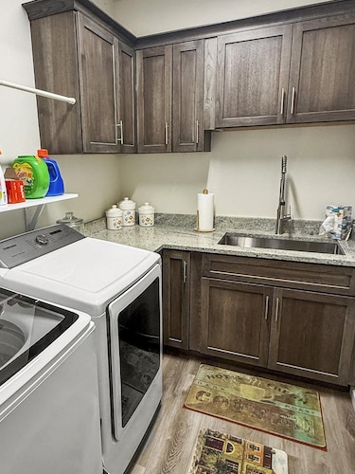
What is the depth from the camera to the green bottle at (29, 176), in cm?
170.1
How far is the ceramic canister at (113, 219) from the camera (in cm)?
259.9
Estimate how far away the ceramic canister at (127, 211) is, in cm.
272.3
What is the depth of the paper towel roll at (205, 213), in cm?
252.3
